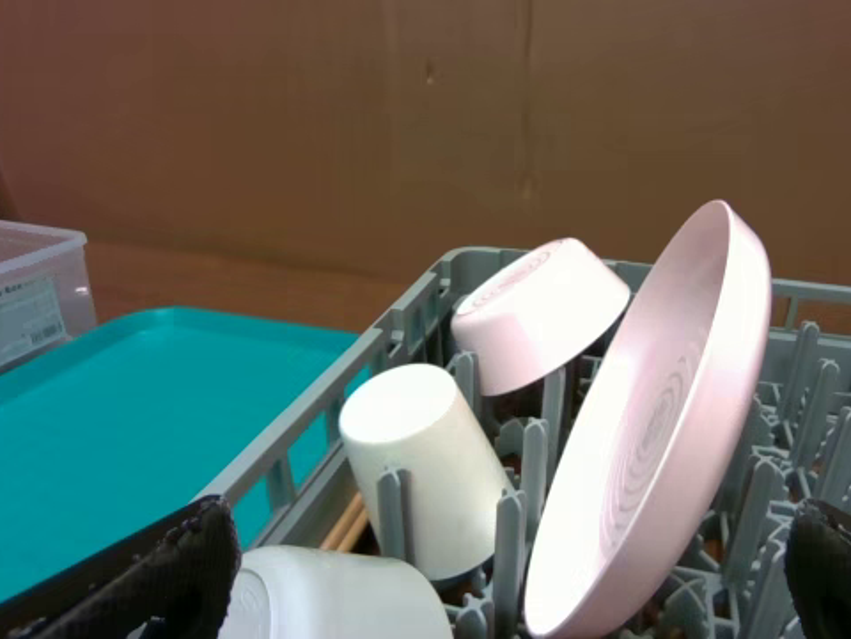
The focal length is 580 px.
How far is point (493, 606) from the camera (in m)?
0.25
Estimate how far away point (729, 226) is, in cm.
19.0
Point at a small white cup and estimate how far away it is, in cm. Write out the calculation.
Location: (410, 426)
Edges: (376, 375), (472, 567)
Apparent size = sqrt((472 - 376)^2 + (567 - 375)^2) = 215 px
Actual size ≈ 10.1 cm
Depth = focal length * actual size / apparent size = 580 * 10.1 / 215 = 27.2 cm
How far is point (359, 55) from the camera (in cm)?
58.2
